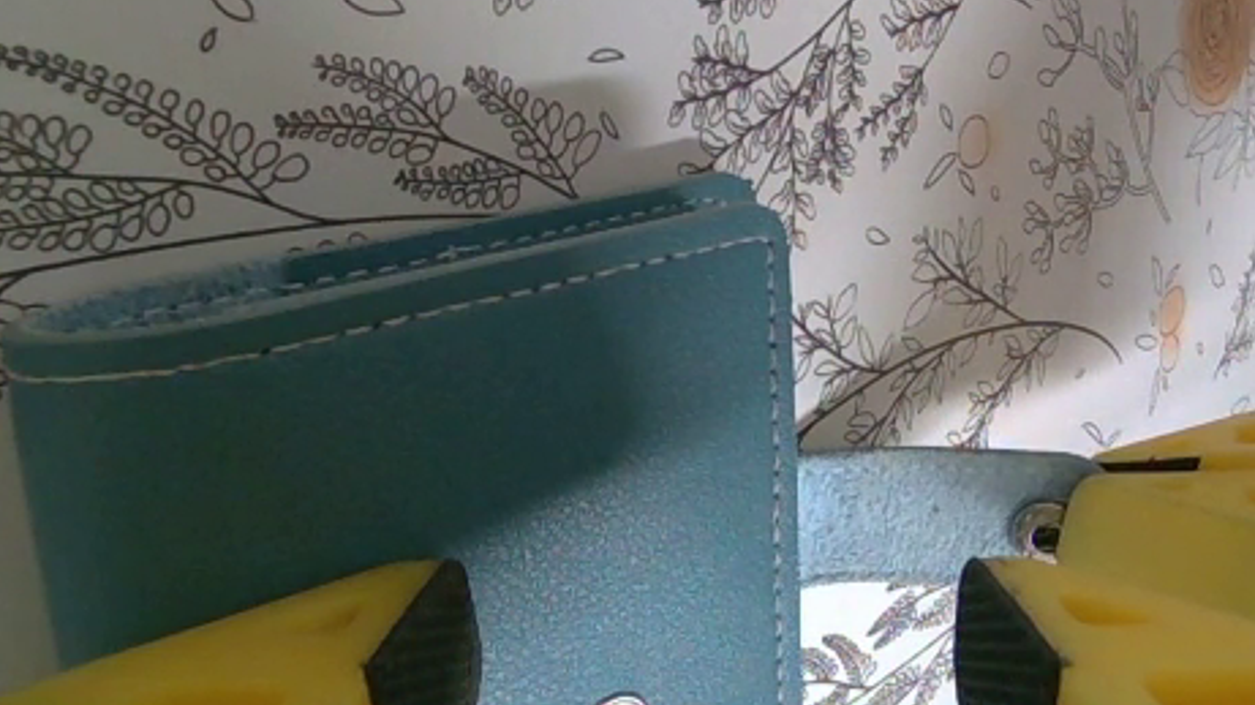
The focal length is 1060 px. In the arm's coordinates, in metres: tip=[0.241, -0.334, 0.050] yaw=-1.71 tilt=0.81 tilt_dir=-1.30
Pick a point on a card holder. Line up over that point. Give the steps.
Card holder: at (540, 401)
Going straight down, the gripper lands at: (593, 545)
Gap right in the image ≈ -0.005 m
Gap up in the image ≈ 0.015 m
Image right, in the arm's axes = (cos(yaw), sin(yaw)) = (cos(-1.71), sin(-1.71)) = (-0.139, -0.990)
Image up, in the arm's axes = (-sin(yaw), cos(yaw)) = (0.990, -0.139)
Move = gap right · image right + gap up · image up = -0.005 · (-0.139, -0.990) + 0.015 · (0.990, -0.139) = (0.016, 0.003) m
New position = tip + move = (0.241, -0.334) + (0.016, 0.003) = (0.257, -0.331) m
Length of the move = √(0.016² + 0.003²) = 0.016 m
Lined up to begin with (within 0.02 m)? 0.016 < 0.02, so yes
